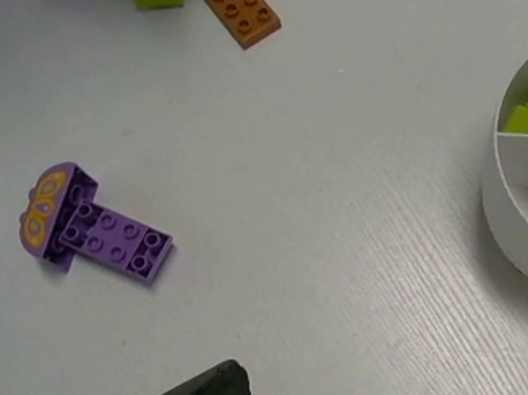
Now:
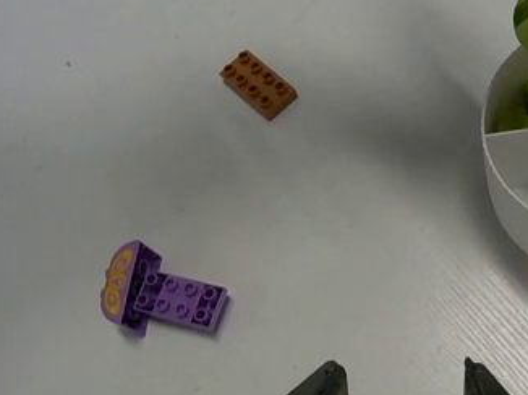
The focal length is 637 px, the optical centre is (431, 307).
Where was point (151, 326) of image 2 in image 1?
[77, 262]
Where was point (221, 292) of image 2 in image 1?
[165, 240]
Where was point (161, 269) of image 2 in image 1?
[96, 199]
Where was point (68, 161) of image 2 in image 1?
out of view
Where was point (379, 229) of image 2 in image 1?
[353, 199]
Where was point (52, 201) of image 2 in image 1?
out of view
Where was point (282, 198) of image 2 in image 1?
[248, 142]
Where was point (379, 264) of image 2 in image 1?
[348, 239]
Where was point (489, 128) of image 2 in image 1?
[502, 125]
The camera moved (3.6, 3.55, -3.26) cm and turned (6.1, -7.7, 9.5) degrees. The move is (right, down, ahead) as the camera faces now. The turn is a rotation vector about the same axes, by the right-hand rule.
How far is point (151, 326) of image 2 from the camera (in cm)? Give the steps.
Same point in image 1: (77, 262)
Lens distortion: small
With the camera's turn undone = (77, 262) rotated by (-6.1, 7.7, -9.5) degrees = (184, 379)
Shift in y = 379 - 326 = 53 px
Pixels from centre = 379 - 307 = 72 px
Depth = (focal length × move down - pixels from centre × move ahead) / shift = (637 × 3.55 - 72 × (-3.26)) / 53 = (2261.35 - (-234.72)) / 53 = 2496.07 / 53 = 47.1 cm
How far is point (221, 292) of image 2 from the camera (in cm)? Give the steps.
Same point in image 1: (165, 240)
Lens distortion: small
With the camera's turn undone = (165, 240) rotated by (-6.1, 7.7, -9.5) degrees = (259, 345)
Shift in y = 345 - 292 = 53 px
Pixels from centre = 345 - 307 = 38 px
Depth = (focal length × move down - pixels from centre × move ahead) / shift = (637 × 3.55 - 38 × (-3.26)) / 53 = (2261.35 - (-123.88)) / 53 = 2385.23 / 53 = 45.0 cm
